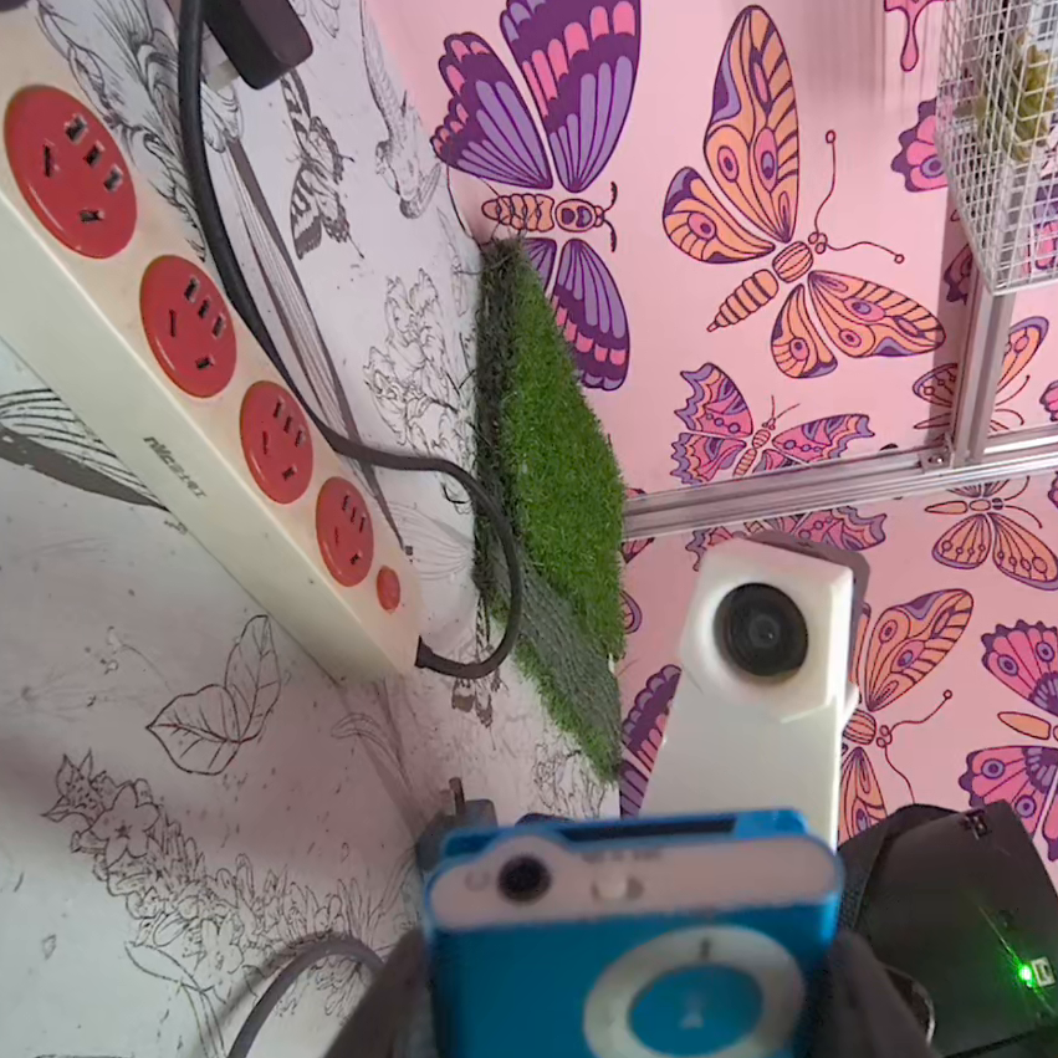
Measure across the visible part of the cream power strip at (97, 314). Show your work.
Physical span ≈ 5.3 cm
Opposite edges: (37, 373), (187, 228)
Span in pixels = √((187 − 37)² + (373 − 228)²) = 209 px
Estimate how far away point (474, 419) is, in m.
0.55
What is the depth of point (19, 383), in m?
0.21
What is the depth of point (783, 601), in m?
0.18
